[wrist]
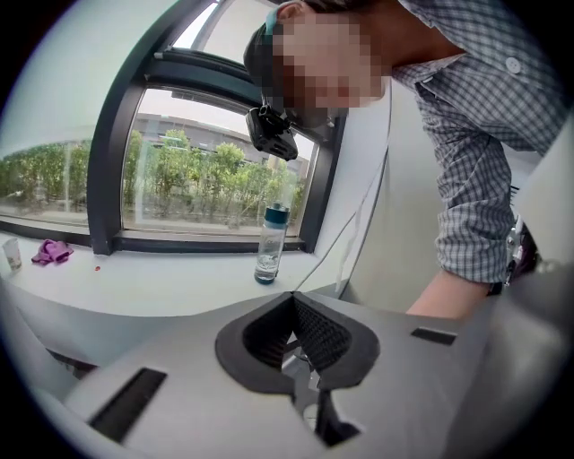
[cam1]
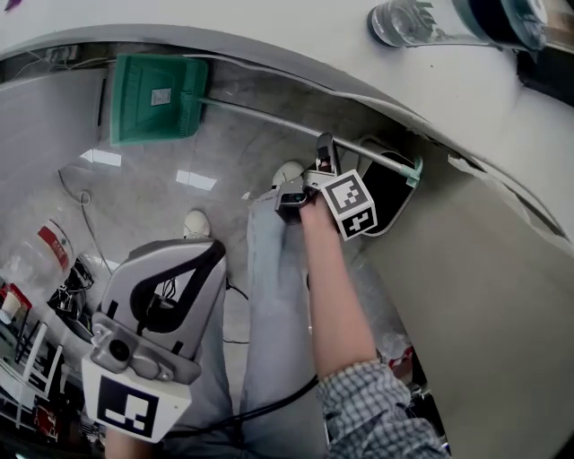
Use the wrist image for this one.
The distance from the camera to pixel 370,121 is 18.5 in.
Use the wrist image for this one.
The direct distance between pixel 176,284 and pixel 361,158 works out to 31.9 in.
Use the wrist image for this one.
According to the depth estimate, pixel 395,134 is 15.3 in from the camera.
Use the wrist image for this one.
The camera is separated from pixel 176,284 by 11.3 in.
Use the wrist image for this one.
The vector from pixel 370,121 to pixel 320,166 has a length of 13.0 in.
